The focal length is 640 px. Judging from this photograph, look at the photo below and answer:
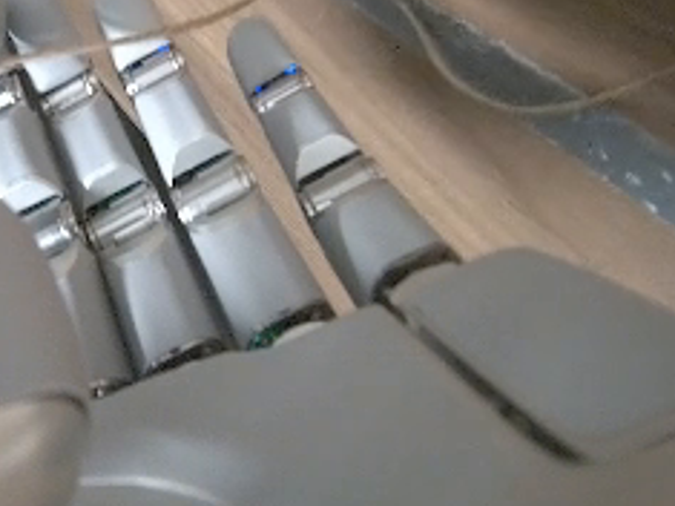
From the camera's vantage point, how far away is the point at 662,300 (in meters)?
0.210

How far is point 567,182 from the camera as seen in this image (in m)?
0.210

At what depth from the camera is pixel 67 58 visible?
0.123 m

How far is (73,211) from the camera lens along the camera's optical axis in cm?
11.2

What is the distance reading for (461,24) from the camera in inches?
8.03

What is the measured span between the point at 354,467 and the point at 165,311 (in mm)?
51

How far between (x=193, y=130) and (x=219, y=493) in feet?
0.264

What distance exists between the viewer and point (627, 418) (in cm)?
6.9

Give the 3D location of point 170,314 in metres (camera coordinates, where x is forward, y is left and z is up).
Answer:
(0.104, 0.027, -0.010)

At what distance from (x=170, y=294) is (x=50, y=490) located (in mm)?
59

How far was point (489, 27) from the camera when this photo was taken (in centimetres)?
19.8

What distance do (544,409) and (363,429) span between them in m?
0.017

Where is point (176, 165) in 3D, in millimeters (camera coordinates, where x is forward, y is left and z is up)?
(121, 31, 15)

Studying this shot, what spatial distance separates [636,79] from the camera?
0.581 feet

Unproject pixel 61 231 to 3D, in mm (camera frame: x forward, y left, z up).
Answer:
(108, 49, 3)

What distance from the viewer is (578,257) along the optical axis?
22.3 centimetres
